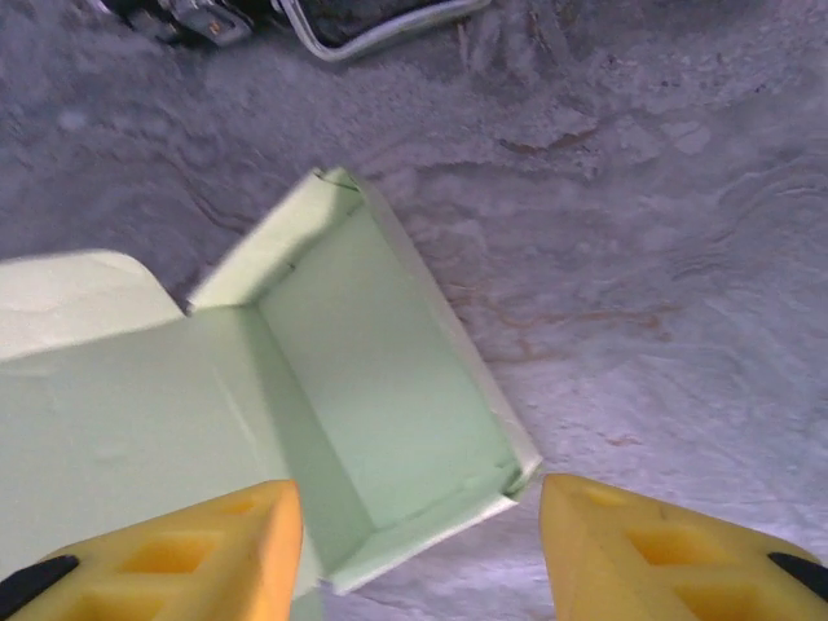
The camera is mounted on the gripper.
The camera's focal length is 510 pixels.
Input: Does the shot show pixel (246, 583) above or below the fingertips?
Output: Below.
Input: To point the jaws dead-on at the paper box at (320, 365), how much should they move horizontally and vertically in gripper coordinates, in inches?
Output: Left: 2.0 inches, then down: 2.7 inches.
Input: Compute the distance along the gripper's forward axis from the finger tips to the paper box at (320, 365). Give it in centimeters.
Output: 16.1 centimeters.
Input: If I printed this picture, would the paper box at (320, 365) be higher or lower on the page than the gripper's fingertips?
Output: Higher.
